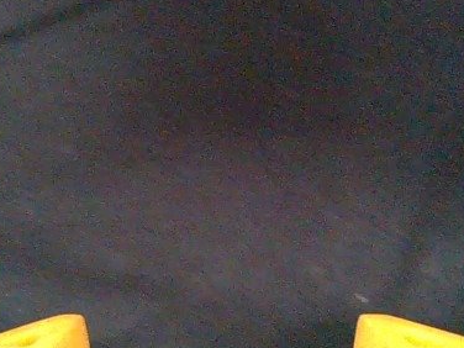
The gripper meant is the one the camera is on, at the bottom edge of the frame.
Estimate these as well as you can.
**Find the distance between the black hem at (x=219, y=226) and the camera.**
roughly 0.143 metres

